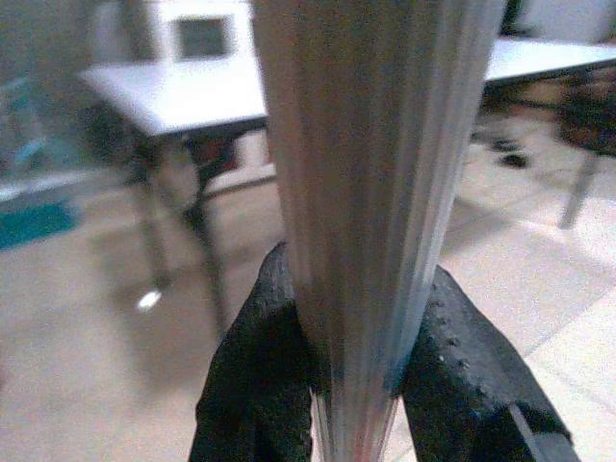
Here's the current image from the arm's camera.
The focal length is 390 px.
What's the range from the camera to the spot at pixel (334, 328)?
Around 6.1 cm.
Could you figure out which of the spot at pixel (380, 443) and the spot at pixel (505, 341) is farther away?
The spot at pixel (380, 443) is the farther one.
Depth-wise, which is further back, the spot at pixel (585, 59) or the spot at pixel (247, 368)?
It's the spot at pixel (585, 59).
How far is the spot at pixel (378, 379) from where the picture was taken?
About 6.8 cm.
Could you tell me how far apart the spot at pixel (247, 368) and the spot at pixel (378, 379) really are?
Roughly 2.3 cm in a straight line.
Check: the spot at pixel (430, 345) nearer than 3 cm to camera? Return a boolean.
false
